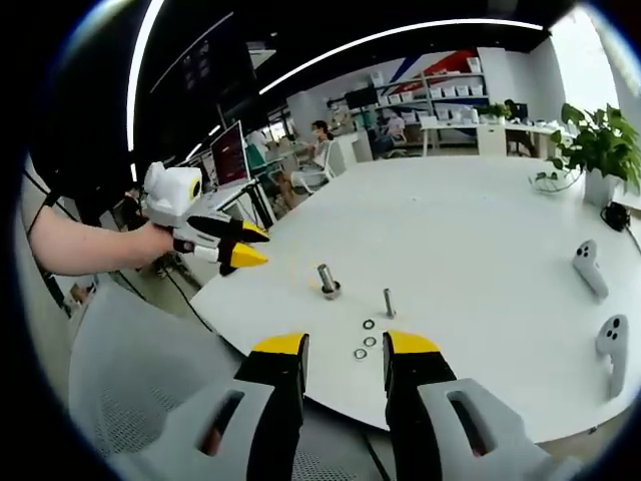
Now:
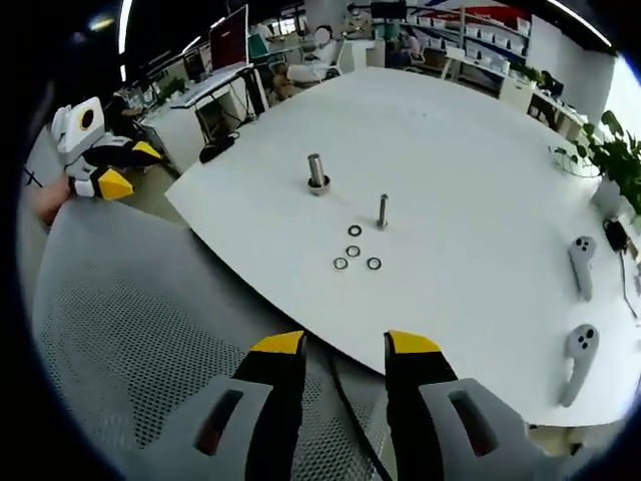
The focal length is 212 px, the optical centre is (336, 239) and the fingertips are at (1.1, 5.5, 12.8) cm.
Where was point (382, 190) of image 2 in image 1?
[385, 284]
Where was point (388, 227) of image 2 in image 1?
[397, 315]
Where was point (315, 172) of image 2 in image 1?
[326, 280]
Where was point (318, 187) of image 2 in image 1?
[331, 292]
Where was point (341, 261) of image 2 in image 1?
[360, 351]
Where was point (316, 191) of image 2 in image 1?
[330, 296]
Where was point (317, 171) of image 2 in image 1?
[328, 279]
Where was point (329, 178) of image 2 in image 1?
[339, 283]
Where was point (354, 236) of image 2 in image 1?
[368, 329]
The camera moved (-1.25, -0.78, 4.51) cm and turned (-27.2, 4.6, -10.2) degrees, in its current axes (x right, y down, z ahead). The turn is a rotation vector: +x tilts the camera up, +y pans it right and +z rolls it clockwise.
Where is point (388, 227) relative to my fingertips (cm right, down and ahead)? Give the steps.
Match in image 1: (397, 315)
Lens distortion: too large to triangulate
Depth ≈ 29.1 cm
Right of the camera = (x − centre x) × depth ÷ focal length = (388 − 336) × 29.1 ÷ 212 = 7.1 cm
Down from the camera = (y − centre y) × depth ÷ focal length = (227 − 239) × 29.1 ÷ 212 = -1.6 cm
Offset = (right, down, depth) − fingertips = (7.1, -1.6, 29.1) − (1.1, 5.5, 12.8) = (6.0, -7.1, 16.3) cm
Would the fingertips close on that exact spot? no
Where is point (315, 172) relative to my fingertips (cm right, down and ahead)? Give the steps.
Match in image 1: (326, 280)
Lens distortion: small
Without the rotation = (326, 280) rotated by (27.2, -4.6, 10.2) degrees = (310, 173)
Parallax in x = 310 − 315 = -5 px, too small to triangulate
Depth ≈ 30.7 cm
Right of the camera ≈ -3.1 cm
Down from the camera ≈ -10.0 cm
Offset = (right, down, depth) − fingertips = (-3.1, -10.0, 30.7) − (1.1, 5.5, 12.8) = (-4.2, -15.5, 17.9) cm
Would the fingertips close on that exact spot? no
